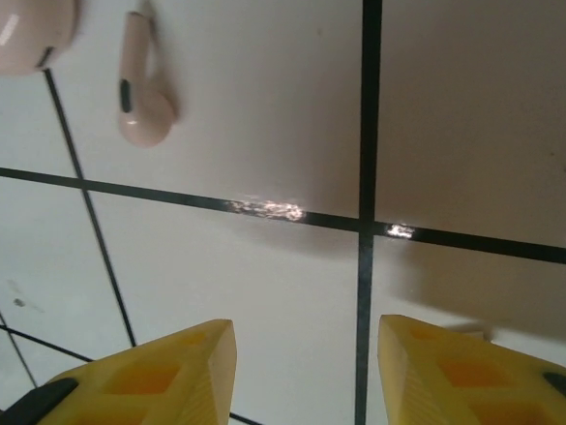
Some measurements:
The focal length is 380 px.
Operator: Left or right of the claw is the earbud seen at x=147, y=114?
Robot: From what I can see, left.
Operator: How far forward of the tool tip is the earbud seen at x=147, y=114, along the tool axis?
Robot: Still 2.7 cm.
